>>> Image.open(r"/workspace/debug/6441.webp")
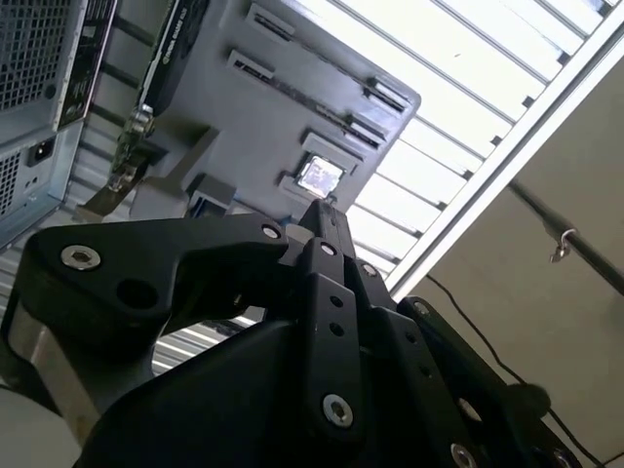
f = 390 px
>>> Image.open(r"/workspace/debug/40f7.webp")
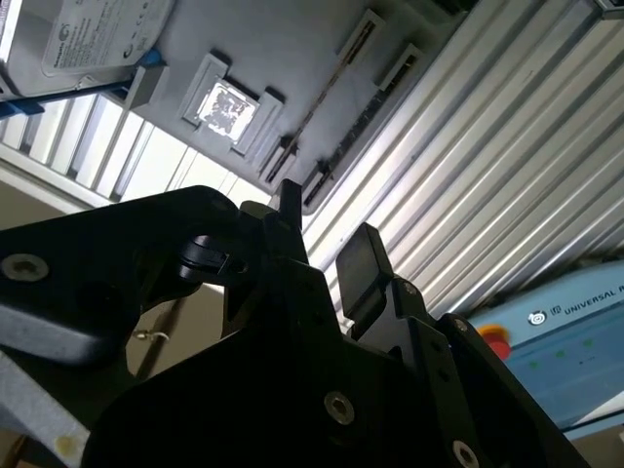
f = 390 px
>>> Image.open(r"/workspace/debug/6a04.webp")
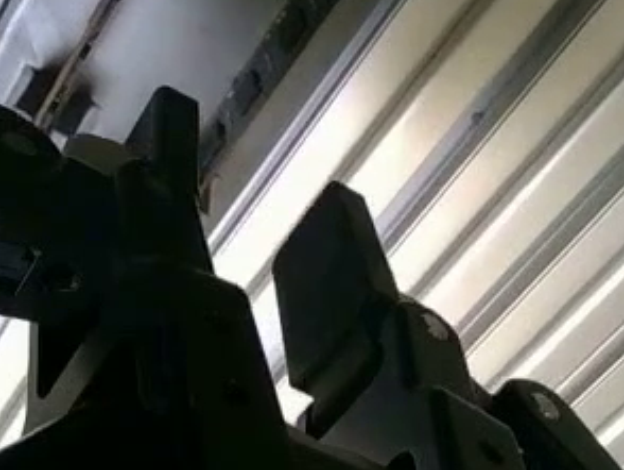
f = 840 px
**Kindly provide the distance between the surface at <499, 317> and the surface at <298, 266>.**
0.121 meters.

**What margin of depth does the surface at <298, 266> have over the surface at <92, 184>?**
0.039 meters.

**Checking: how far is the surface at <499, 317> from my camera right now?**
0.251 meters.

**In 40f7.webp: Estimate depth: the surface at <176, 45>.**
0.279 meters.

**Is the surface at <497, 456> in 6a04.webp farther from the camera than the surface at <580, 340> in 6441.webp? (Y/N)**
N.

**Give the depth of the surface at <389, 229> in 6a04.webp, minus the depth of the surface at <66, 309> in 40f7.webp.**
0.172 meters.

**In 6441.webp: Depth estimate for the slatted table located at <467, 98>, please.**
0.337 meters.

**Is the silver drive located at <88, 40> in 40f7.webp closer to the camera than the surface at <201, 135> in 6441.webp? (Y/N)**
Y.

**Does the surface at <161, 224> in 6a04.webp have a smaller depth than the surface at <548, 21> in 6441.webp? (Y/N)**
Y.

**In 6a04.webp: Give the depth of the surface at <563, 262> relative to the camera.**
0.242 meters.

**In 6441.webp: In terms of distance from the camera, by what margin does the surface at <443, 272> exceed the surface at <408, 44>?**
1.121 meters.

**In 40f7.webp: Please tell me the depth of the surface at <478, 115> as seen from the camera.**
0.307 meters.

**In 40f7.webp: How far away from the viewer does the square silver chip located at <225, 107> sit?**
0.289 meters.

